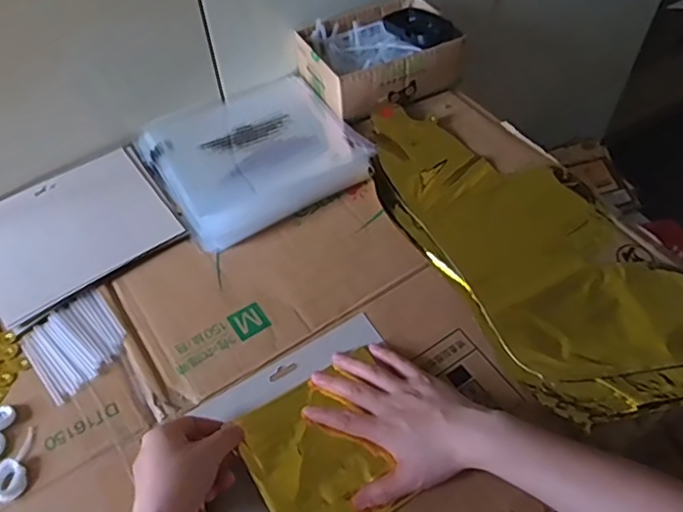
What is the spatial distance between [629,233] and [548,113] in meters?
0.700

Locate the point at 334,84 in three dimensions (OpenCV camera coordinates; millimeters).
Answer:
(-8, -210, 725)

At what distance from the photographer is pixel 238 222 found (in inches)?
25.85

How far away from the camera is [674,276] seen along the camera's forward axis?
0.630 meters

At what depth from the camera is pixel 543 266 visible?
24.86 inches

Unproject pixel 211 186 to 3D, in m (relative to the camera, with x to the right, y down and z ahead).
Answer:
(-0.148, -0.080, 0.675)

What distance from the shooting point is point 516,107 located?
127.9 centimetres

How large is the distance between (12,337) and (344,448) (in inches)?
13.57

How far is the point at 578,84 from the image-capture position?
4.184ft

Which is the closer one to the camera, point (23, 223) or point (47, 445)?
point (47, 445)

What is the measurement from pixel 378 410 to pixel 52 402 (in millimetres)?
298

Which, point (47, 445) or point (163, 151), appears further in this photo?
point (163, 151)

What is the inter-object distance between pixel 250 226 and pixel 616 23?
1.077m

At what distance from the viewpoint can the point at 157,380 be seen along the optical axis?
55.6 centimetres

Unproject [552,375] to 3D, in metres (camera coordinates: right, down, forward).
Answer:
(0.200, 0.113, 0.556)

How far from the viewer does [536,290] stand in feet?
2.016

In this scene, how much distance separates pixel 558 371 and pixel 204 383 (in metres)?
0.334

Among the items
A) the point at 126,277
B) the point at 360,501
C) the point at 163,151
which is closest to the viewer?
the point at 360,501

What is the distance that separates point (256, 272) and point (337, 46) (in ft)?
1.132

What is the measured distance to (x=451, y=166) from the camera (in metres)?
0.719

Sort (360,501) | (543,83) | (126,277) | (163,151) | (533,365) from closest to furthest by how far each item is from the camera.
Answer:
(360,501) < (533,365) < (126,277) < (163,151) < (543,83)

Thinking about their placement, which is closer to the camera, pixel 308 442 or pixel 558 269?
pixel 308 442

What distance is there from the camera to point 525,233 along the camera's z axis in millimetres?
647
